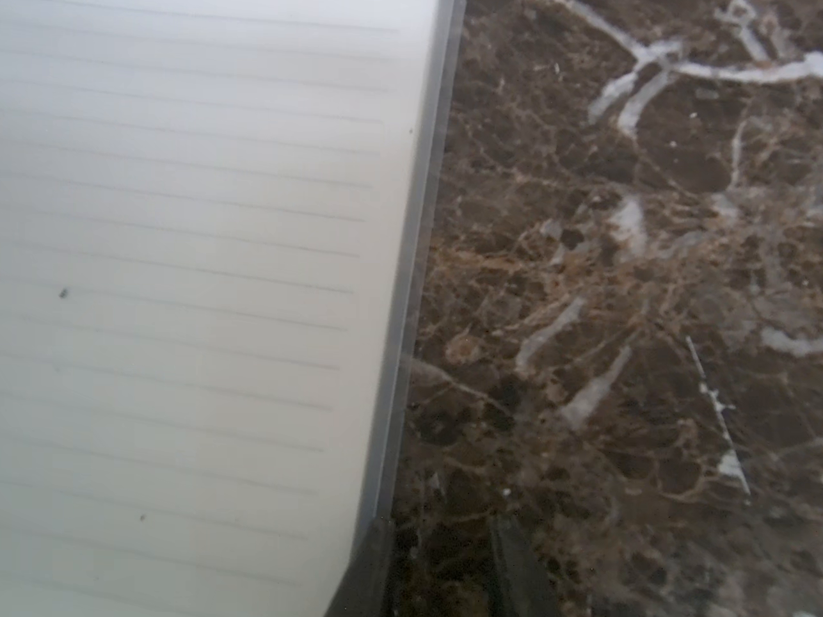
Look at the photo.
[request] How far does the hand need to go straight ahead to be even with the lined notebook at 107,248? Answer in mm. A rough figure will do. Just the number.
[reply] 47
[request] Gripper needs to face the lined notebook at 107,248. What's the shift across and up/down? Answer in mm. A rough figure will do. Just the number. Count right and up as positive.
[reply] (-89, 47)
